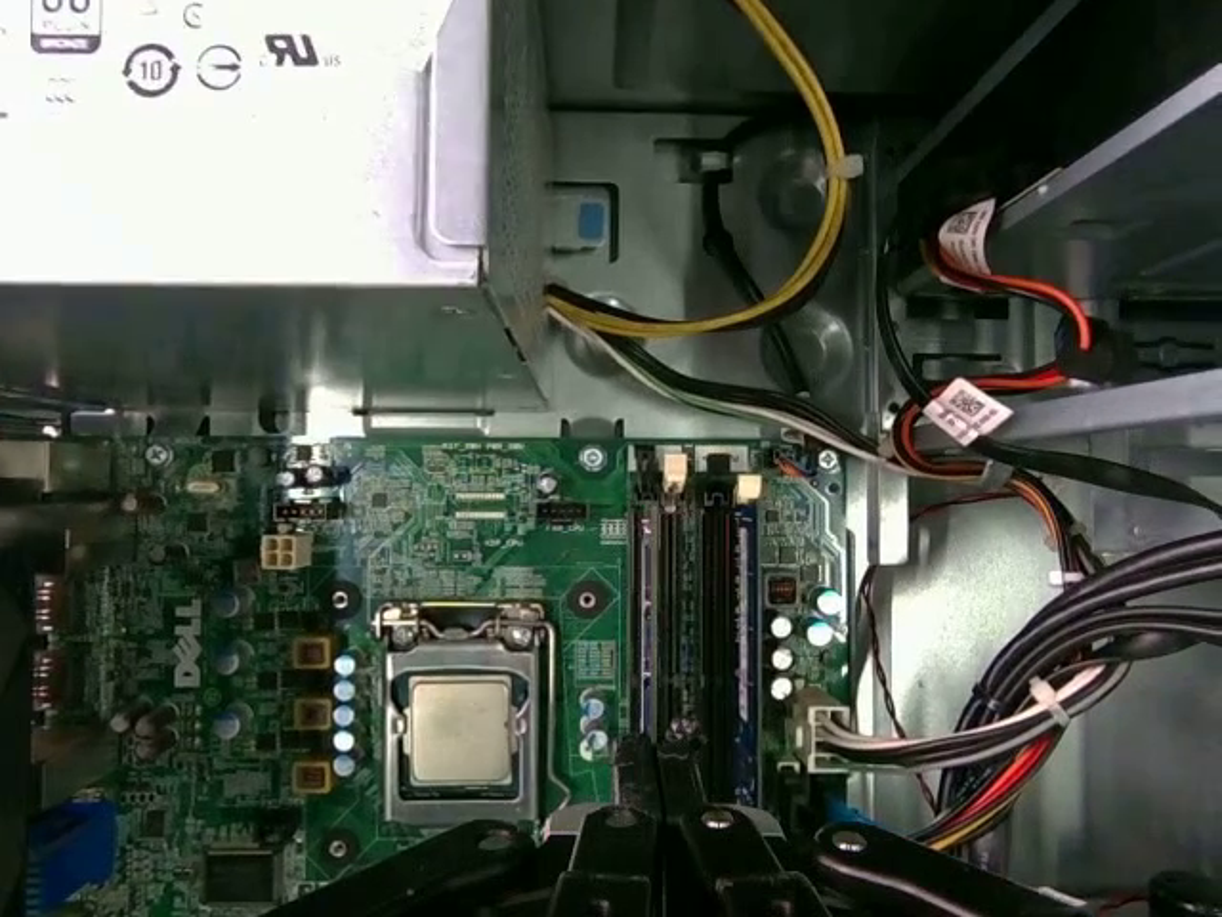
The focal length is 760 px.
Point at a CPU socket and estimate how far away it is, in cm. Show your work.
Location: (464, 740)
Edges: (386, 713), (539, 713)
Apparent span = 539 − 386 = 153 px
Physical span ≈ 4.5 cm
Depth = focal length × physical span / apparent span = 760 × 4.5 / 153 = 22.4 cm
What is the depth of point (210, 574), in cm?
23.0
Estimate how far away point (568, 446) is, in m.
0.23
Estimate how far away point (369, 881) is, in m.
0.09
